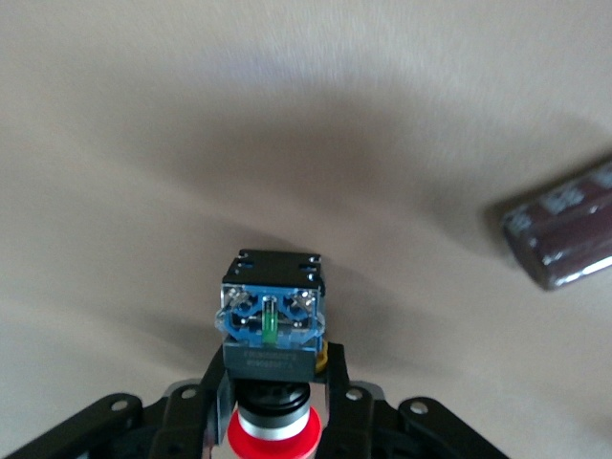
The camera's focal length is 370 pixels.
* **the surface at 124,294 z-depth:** 157mm
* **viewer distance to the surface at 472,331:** 152mm
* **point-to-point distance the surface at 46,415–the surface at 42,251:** 93mm
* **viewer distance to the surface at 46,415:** 185mm
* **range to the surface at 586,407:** 161mm
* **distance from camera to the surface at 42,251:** 153mm
